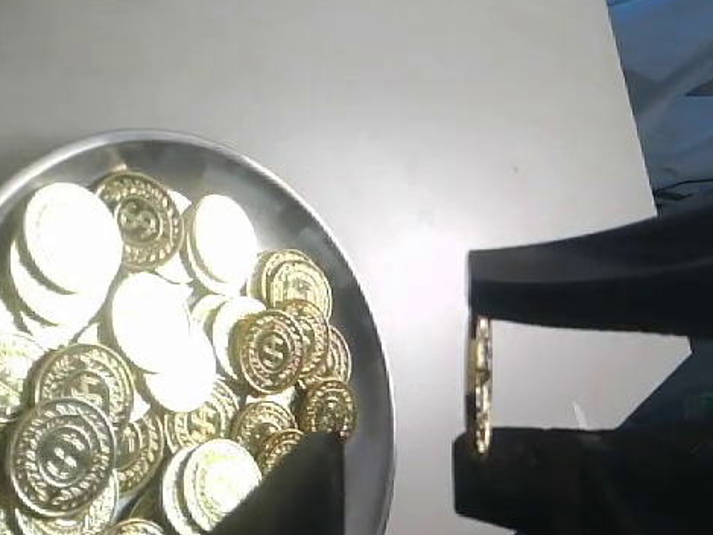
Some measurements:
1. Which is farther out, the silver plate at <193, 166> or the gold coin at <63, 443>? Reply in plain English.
Given the silver plate at <193, 166> and the gold coin at <63, 443>, the farther one from the lens is the silver plate.
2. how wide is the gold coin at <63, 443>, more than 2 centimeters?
Yep
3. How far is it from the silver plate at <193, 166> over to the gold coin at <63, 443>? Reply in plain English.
The estimated distance from the gold coin at <63, 443> to the silver plate at <193, 166> is 11.4 centimeters.
